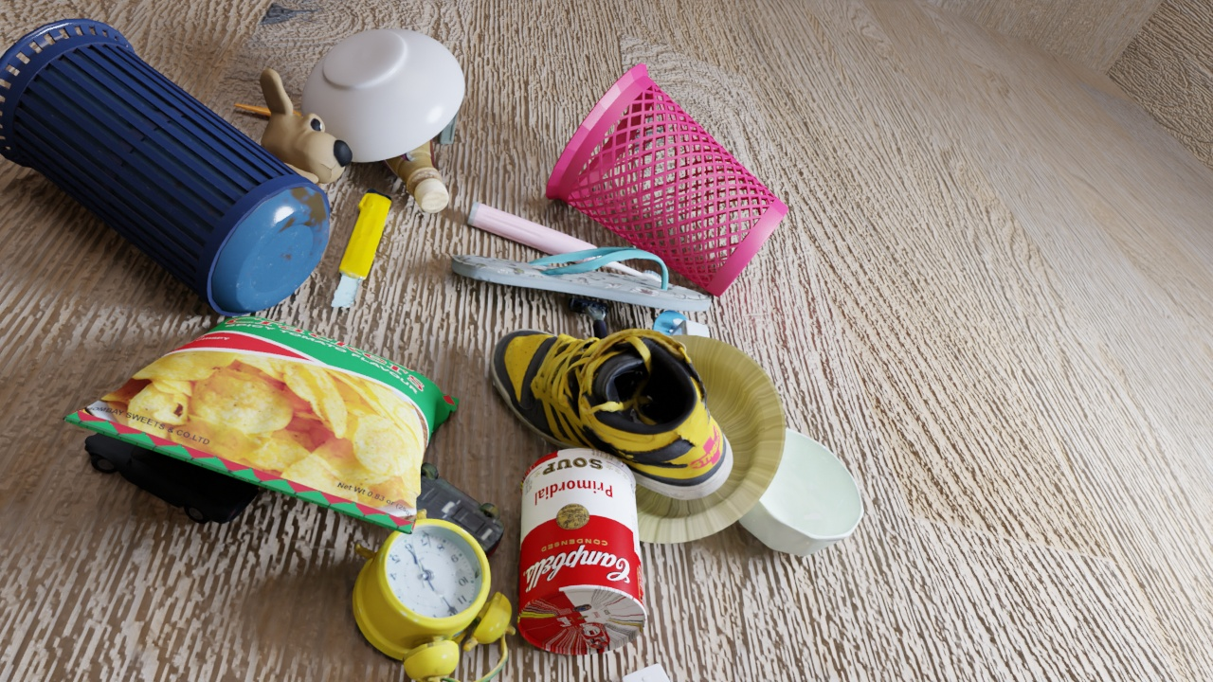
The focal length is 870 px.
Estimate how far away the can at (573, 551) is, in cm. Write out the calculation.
Edges: (581, 447), (581, 654)
Physical size ≈ 14.7 cm
Apparent size = 654 - 447 = 207 px
Depth = focal length * physical size / apparent size = 870 * 14.7 / 207 = 61.8 cm
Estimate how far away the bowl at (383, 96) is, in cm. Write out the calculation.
Edges: (302, 94), (465, 94)
Physical size ≈ 16.9 cm
Apparent size = 465 - 302 = 163 px
Depth = focal length * physical size / apparent size = 870 * 16.9 / 163 = 90.2 cm
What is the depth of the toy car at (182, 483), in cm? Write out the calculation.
Edges: (85, 441), (255, 497)
Physical size ≈ 11.9 cm
Apparent size = sqrt((255 - 85)^2 + (497 - 441)^2) = 179 px
Depth = focal length * physical size / apparent size = 870 * 11.9 / 179 = 57.8 cm
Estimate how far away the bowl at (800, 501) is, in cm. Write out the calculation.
Edges: (828, 448), (774, 550)
Physical size ≈ 9.9 cm
Apparent size = sqrt((828 - 774)^2 + (550 - 448)^2) = 115 px
Depth = focal length * physical size / apparent size = 870 * 9.9 / 115 = 74.9 cm
